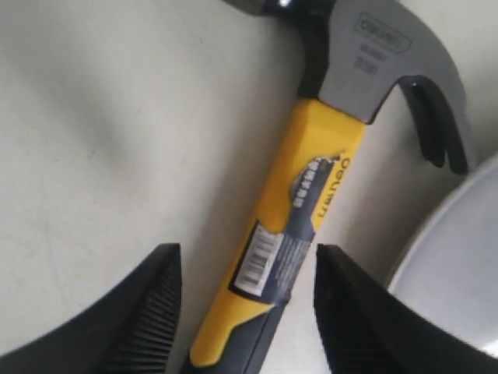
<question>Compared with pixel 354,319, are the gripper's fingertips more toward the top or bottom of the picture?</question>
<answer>Top.</answer>
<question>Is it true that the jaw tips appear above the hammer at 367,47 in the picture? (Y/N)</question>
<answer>N.</answer>
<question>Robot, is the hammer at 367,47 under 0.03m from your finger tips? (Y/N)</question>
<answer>N.</answer>
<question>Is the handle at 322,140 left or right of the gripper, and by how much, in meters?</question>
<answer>0.023m right.</answer>
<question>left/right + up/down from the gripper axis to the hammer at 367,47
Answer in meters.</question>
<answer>0.036m right / 0.065m up.</answer>
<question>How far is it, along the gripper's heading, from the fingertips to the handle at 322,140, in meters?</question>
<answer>0.022m.</answer>
